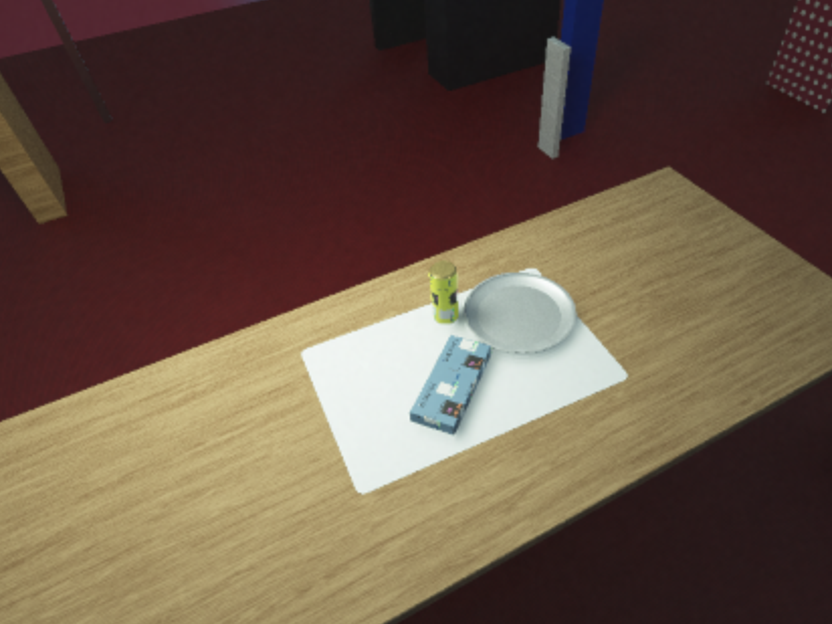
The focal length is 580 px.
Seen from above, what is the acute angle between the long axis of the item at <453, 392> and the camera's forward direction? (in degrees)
~29°
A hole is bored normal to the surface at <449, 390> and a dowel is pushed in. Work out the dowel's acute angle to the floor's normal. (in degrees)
~0°
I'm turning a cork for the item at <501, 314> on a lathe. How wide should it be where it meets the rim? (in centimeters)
~22 centimeters
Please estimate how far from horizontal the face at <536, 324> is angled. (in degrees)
~0°
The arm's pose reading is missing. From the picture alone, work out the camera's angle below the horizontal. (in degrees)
~46°
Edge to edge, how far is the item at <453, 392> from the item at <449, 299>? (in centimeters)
~5 centimeters
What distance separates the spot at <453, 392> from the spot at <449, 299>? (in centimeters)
~20 centimeters
